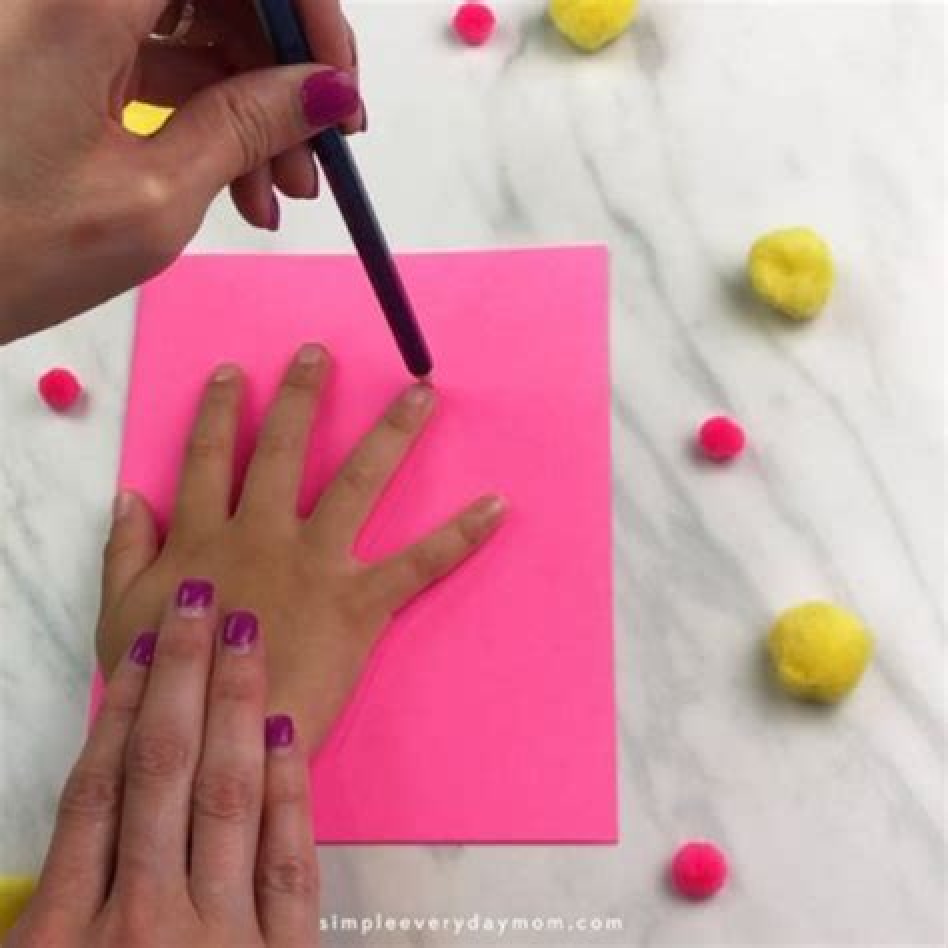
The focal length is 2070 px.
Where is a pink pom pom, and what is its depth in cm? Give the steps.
Position in the image: (699, 871)
Opposite edges: (681, 893), (717, 847)
Span in the image = sqrt((717 - 681)**2 + (893 - 847)**2) = 58 px
Physical span ~ 1.8 cm
Depth = focal length * physical span / span in the image = 2070 * 1.8 / 58 = 64.2 cm
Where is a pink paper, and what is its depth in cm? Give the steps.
Position in the image: (517, 605)
Opposite edges: (341, 257), (553, 841)
Span in the image = sqrt((553 - 341)**2 + (841 - 257)**2) = 621 px
Physical span ~ 20.3 cm
Depth = focal length * physical span / span in the image = 2070 * 20.3 / 621 = 67.7 cm
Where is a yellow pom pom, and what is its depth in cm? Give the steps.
Position in the image: (819, 651)
Opposite edges: (773, 629), (863, 671)
Span in the image = sqrt((863 - 773)**2 + (671 - 629)**2) = 99 px
Physical span ~ 3.1 cm
Depth = focal length * physical span / span in the image = 2070 * 3.1 / 99 = 64.8 cm
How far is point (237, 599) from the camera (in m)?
0.652
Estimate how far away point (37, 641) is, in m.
0.674
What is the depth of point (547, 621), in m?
0.659
